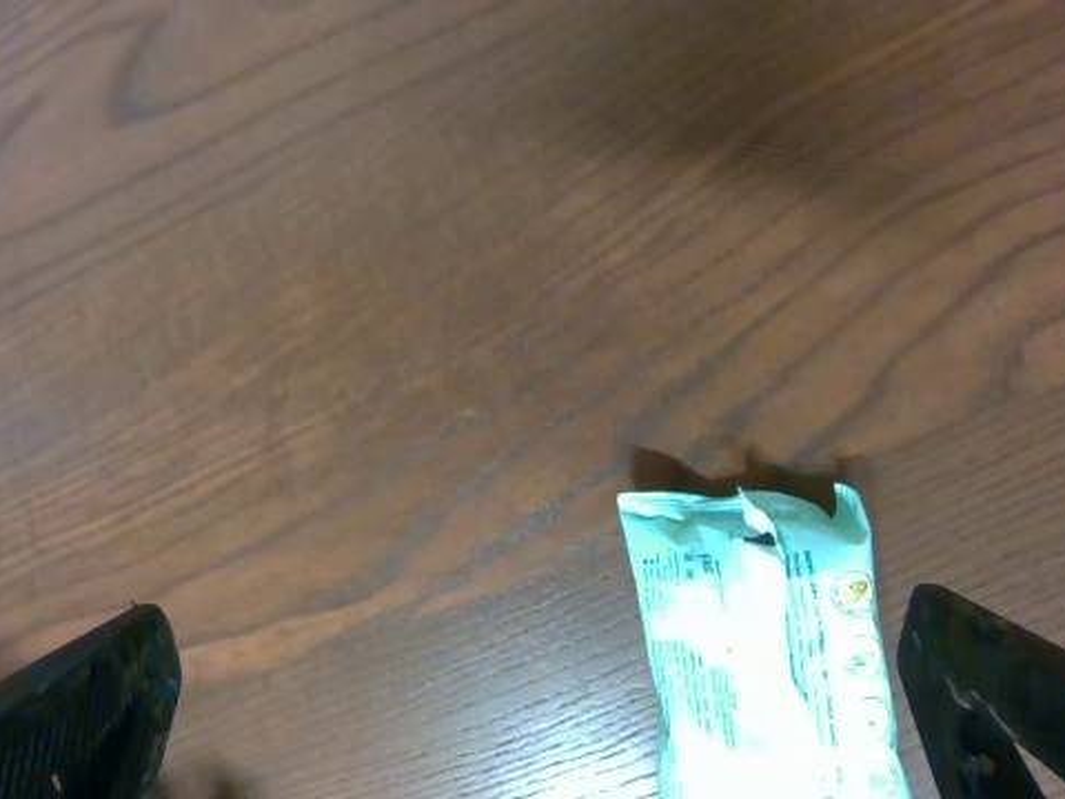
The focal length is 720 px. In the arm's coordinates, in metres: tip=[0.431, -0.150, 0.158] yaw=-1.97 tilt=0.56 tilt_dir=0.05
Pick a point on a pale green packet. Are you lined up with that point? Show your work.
Pale green packet: pixel (753, 569)
Where the gripper would land: (640, 536)
Error right in the picture ≈ 0.035 m
Error up in the picture ≈ -0.008 m
Picture right, in the arm's axes = (cos(yaw), sin(yaw)) = (cos(-1.97), sin(-1.97)) = (-0.389, -0.921)
Picture up, in the arm's axes = (-sin(yaw), cos(yaw)) = (0.921, -0.389)
Move = error right · picture right + error up · picture up = 0.035 · (-0.389, -0.921) + (-0.008) · (0.921, -0.389) = (-0.021, -0.029) m
Target = tip + move = (0.431, -0.150) + (-0.021, -0.029) = (0.410, -0.179) m
Distance to move = √((-0.021)² + (-0.029)²) = 0.036 m
Lined up (within 0.02 m)? 0.036 ≥ 0.02, so no
